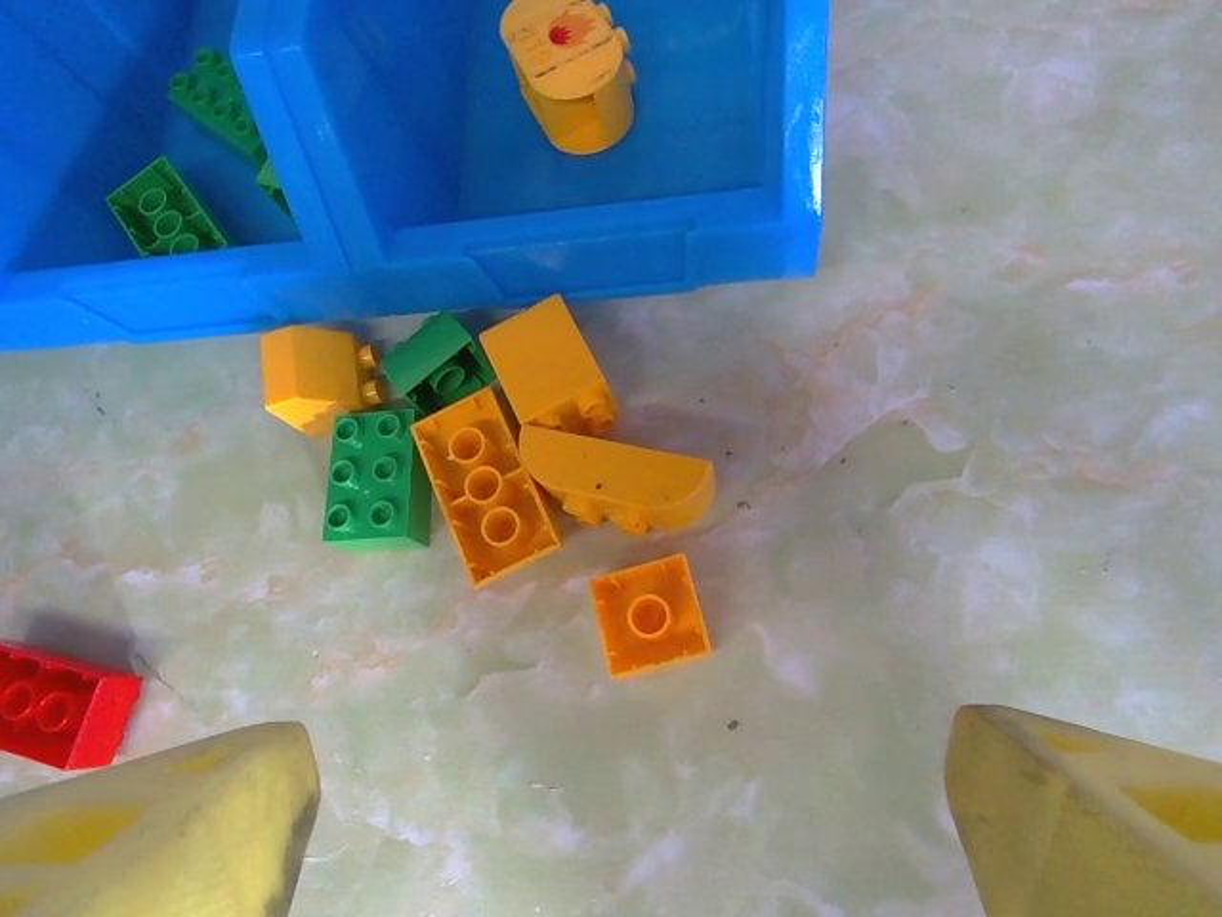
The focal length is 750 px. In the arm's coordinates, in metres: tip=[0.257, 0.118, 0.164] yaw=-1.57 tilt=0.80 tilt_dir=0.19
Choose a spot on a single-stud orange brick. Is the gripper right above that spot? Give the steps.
Single-stud orange brick: at (650, 614)
Spot straight below the gripper: (721, 737)
Error right in the image ≈ -0.018 m
Error up in the image ≈ 0.037 m
Image right, in the arm's axes = (cos(yaw), sin(yaw)) = (cos(-1.57), sin(-1.57)) = (0.001, -1.000)
Image up, in the arm's axes = (-sin(yaw), cos(yaw)) = (1.000, 0.001)
Move = error right × image right + error up × image up = -0.018 × (0.001, -1.000) + 0.037 × (1.000, 0.001) = (0.037, 0.018) m
New position = tip + move = (0.257, 0.118) + (0.037, 0.018) = (0.294, 0.136) m
Length of the move = √(0.037² + 0.018²) = 0.041 m
Lined up (within 0.02 m)? 0.041 ≥ 0.02, so no
